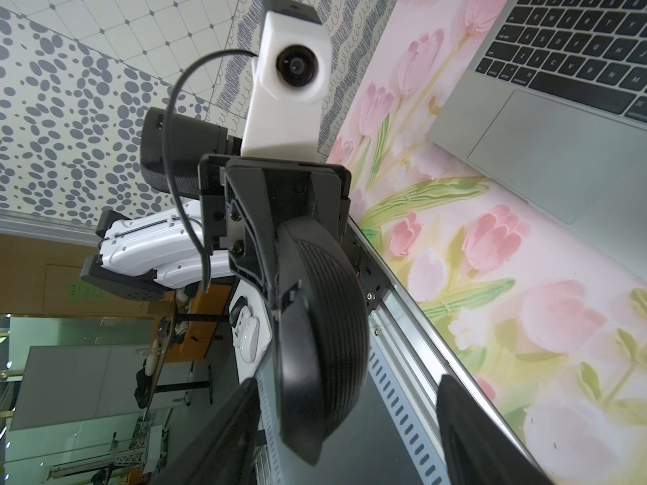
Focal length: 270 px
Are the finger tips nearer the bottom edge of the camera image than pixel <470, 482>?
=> no
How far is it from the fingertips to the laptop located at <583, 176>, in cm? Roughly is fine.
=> about 28 centimetres
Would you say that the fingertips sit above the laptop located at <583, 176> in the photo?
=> no
